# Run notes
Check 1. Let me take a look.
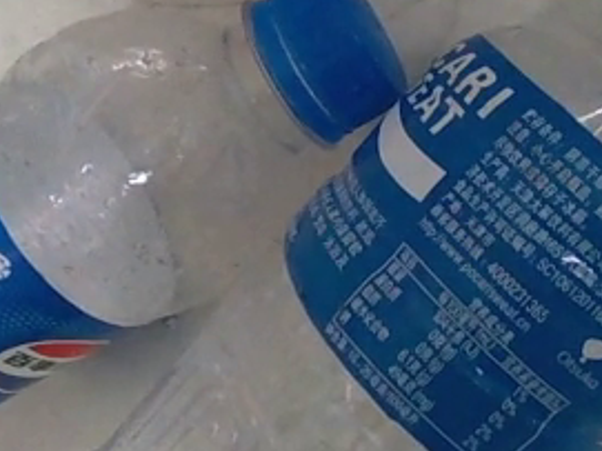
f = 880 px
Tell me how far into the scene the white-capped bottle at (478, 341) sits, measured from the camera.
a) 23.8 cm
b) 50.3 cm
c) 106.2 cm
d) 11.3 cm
d)

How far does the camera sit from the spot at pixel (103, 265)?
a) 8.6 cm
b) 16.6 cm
b)

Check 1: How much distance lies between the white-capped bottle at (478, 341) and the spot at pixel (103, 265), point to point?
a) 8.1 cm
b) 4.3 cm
a)

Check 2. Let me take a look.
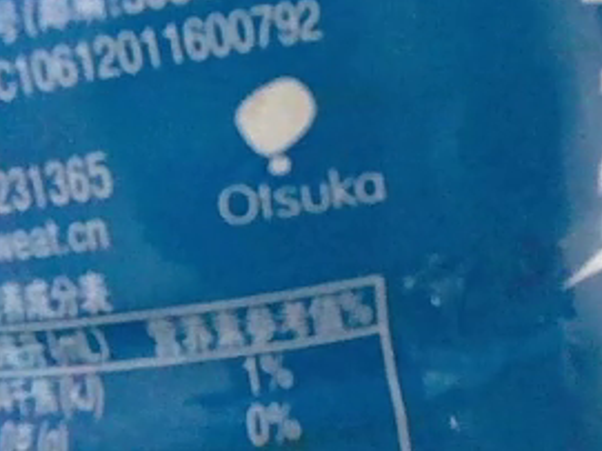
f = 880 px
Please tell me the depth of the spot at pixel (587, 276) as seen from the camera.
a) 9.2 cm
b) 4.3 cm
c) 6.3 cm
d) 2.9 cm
c)

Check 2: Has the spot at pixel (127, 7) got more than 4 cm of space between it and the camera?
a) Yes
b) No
a)

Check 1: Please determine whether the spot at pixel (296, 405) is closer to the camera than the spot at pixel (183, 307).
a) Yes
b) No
a)

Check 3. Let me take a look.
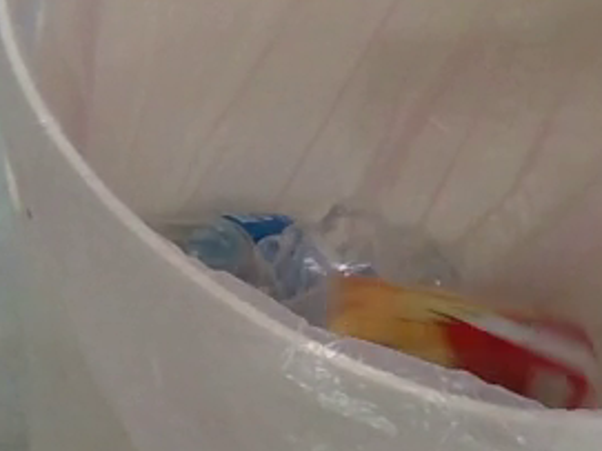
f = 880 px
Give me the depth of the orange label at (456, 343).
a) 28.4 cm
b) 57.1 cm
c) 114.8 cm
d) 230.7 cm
a)

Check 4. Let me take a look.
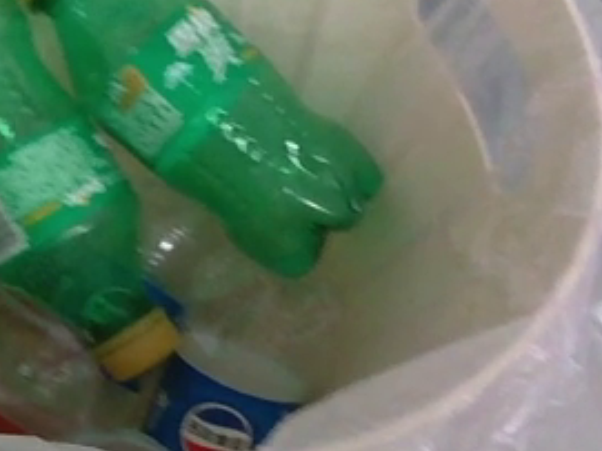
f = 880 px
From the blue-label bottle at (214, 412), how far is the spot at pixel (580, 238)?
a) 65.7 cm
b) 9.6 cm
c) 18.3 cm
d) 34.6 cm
c)

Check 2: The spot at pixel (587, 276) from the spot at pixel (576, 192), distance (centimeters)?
0.6 cm

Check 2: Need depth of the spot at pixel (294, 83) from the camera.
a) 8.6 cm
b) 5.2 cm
b)

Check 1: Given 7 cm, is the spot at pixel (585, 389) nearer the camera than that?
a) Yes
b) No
b)

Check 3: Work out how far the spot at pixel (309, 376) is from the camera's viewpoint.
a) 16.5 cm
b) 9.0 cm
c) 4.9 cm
a)

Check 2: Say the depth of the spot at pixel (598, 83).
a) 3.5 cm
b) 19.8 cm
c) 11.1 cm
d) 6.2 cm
d)

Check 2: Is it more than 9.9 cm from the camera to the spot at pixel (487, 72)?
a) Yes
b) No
b)

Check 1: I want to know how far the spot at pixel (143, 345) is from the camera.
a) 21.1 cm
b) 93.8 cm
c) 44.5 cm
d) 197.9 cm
a)

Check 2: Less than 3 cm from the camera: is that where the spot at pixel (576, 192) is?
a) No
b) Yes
a)

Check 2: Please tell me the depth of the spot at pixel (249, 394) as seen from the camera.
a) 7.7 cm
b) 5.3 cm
b)

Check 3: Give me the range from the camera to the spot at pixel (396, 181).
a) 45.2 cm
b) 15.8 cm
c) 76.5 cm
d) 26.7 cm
a)

